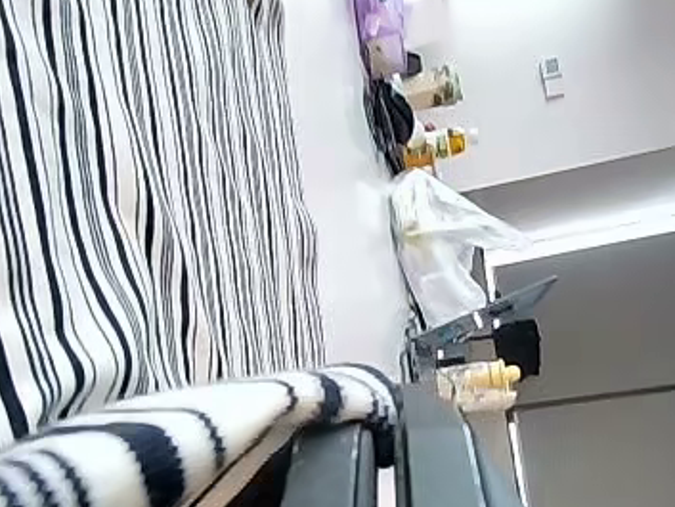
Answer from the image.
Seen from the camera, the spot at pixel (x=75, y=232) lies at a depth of 188 mm.
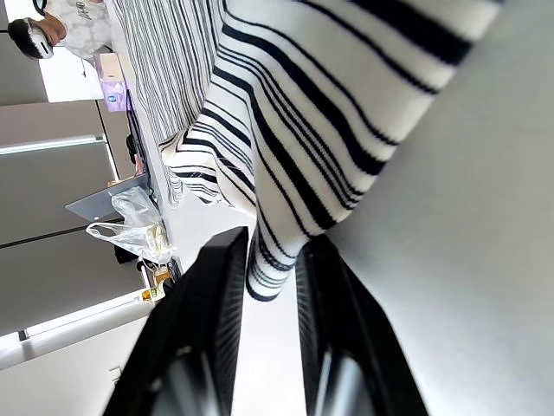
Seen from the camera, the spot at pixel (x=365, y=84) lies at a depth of 73 mm.
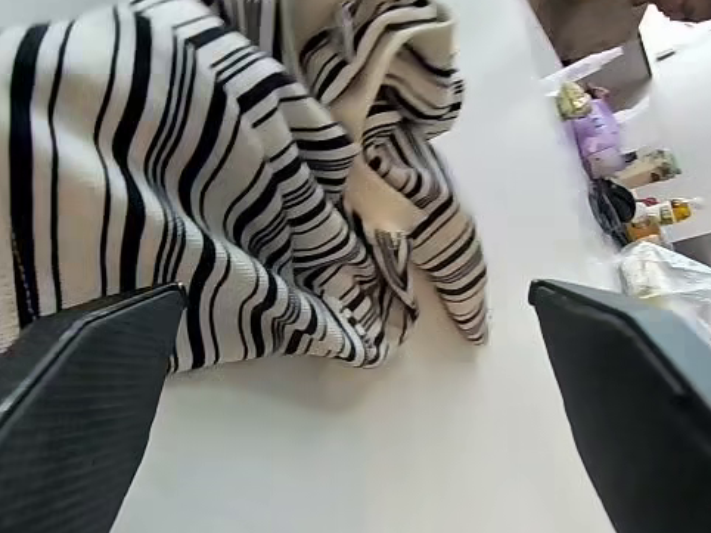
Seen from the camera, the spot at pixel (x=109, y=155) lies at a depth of 103 mm.
